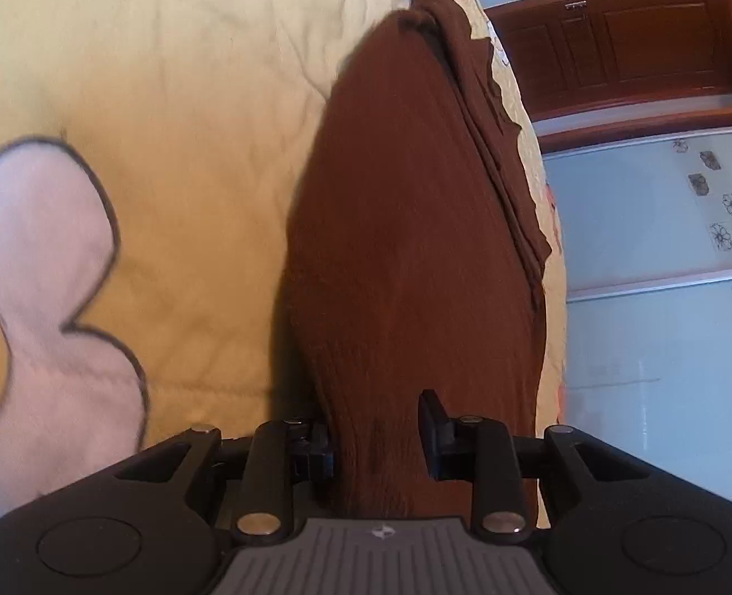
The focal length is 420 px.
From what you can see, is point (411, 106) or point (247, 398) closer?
point (247, 398)

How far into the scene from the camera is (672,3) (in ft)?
5.033

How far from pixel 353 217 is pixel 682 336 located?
113.0cm

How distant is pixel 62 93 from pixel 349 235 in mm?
119

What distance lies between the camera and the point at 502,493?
6.7 centimetres

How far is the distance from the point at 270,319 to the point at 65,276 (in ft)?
0.229

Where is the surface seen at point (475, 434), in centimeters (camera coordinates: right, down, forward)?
(2.6, 3.3, 9.5)

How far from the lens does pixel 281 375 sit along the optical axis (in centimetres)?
13.7

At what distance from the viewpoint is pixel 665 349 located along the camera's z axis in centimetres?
90.2

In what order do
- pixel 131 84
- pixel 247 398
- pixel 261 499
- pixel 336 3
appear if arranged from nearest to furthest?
pixel 261 499, pixel 131 84, pixel 247 398, pixel 336 3

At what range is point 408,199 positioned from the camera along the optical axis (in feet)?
0.716

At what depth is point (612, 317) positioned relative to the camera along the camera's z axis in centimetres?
105.0

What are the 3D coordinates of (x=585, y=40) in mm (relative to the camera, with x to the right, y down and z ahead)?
(1363, -1630, 2000)

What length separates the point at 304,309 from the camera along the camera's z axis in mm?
139

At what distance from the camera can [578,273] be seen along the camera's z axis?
47.50 inches

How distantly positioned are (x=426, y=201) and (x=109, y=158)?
18.2cm

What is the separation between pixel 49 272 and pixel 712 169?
5.908 ft

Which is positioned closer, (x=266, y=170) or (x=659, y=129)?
(x=266, y=170)

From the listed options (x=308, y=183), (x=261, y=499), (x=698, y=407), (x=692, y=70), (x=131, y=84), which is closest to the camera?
(x=261, y=499)

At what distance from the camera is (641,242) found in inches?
44.92

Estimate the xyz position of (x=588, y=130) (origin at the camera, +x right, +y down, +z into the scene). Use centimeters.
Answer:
(94.9, -72.3, 151.5)

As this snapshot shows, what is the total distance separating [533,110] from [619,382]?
2.285 meters

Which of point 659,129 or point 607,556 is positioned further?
point 659,129
